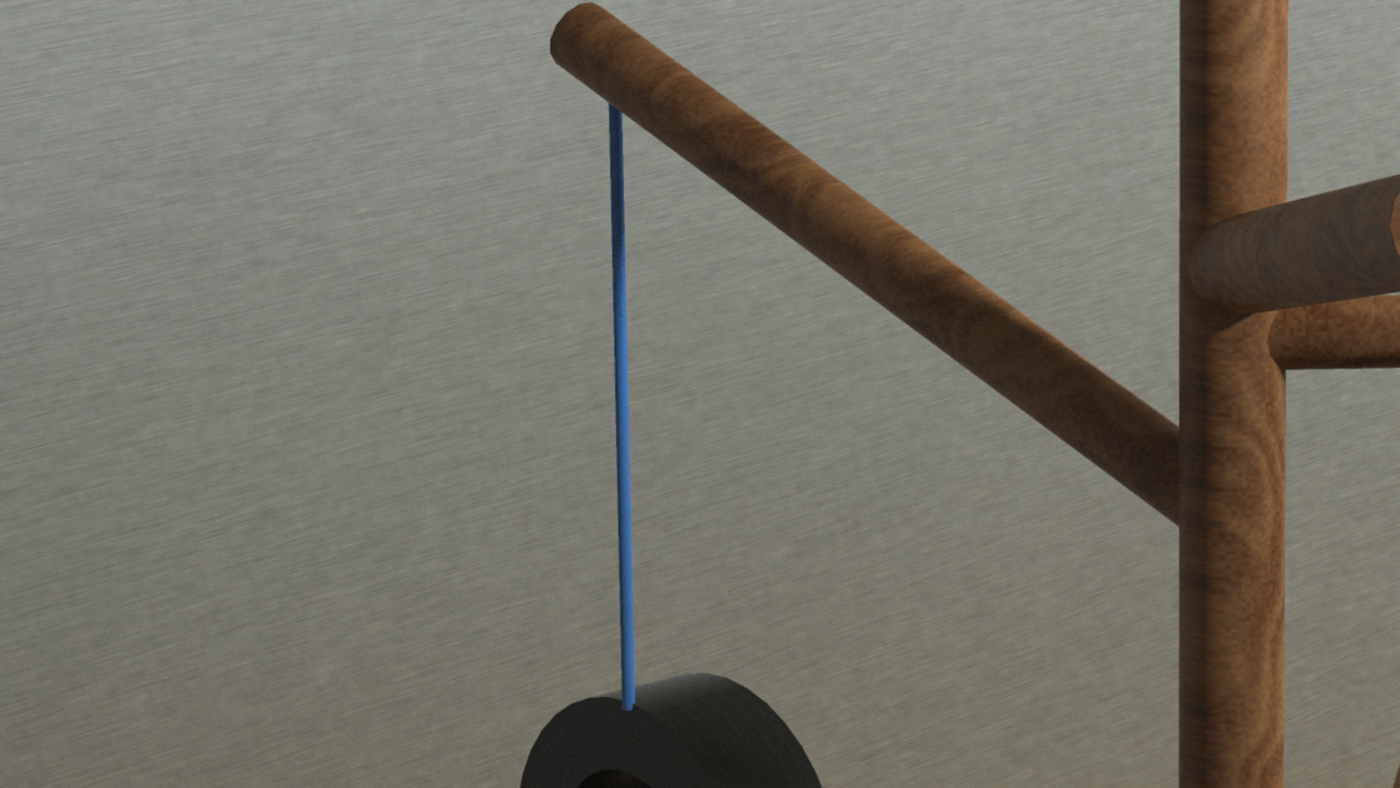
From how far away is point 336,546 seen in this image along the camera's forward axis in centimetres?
117.7

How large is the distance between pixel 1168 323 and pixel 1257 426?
28.12 inches

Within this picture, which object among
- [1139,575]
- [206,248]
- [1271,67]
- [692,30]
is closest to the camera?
[1271,67]

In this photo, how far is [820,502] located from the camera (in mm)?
1307

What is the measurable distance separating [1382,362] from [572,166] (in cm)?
53.9

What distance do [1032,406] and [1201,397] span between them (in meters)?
0.033

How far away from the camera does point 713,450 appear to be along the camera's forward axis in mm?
1273

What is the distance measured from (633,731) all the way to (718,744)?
0.014 meters

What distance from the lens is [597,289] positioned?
123.3 cm

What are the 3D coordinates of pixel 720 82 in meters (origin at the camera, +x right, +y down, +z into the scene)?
(0.005, -0.072, 1.257)

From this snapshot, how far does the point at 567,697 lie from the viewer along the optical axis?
4.078 feet

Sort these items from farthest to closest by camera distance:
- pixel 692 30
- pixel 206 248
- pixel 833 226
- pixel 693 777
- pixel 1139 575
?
1. pixel 1139 575
2. pixel 692 30
3. pixel 206 248
4. pixel 693 777
5. pixel 833 226

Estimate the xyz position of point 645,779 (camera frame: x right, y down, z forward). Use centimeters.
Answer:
(-0.8, 5.7, 80.9)

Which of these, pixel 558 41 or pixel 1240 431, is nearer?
pixel 1240 431

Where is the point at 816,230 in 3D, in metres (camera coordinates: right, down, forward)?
(0.016, -0.022, 0.753)

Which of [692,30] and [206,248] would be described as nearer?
[206,248]

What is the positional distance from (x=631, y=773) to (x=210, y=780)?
35.7cm

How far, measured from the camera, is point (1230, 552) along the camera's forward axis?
0.702 metres

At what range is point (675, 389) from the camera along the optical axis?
1.259m

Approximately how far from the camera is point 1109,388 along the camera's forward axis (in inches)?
28.36

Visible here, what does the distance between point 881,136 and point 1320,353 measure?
0.614 meters

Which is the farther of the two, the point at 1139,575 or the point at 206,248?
the point at 1139,575

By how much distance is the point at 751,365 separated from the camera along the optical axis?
127.9 cm
